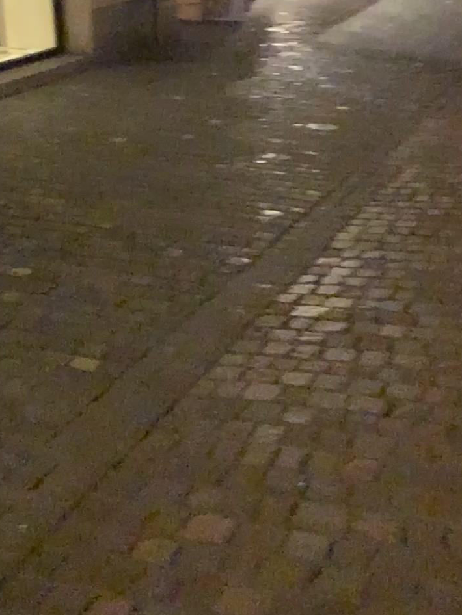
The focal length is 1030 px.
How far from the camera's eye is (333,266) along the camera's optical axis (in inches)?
161

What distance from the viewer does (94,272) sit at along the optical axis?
4125 mm

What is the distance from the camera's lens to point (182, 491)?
2.66 m

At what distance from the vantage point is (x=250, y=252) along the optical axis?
429 cm

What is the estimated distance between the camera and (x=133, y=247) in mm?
4377

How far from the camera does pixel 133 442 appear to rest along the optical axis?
9.54ft

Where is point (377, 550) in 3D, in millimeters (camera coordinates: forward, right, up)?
(2360, 328, -539)

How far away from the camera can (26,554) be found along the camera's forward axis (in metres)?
2.46

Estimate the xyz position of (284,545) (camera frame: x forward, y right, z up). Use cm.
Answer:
(240, 12, -53)

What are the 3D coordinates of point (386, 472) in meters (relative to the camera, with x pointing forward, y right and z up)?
(2.66, 0.40, -0.42)

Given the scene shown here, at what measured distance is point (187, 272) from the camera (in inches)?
162

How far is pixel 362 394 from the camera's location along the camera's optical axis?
307 cm
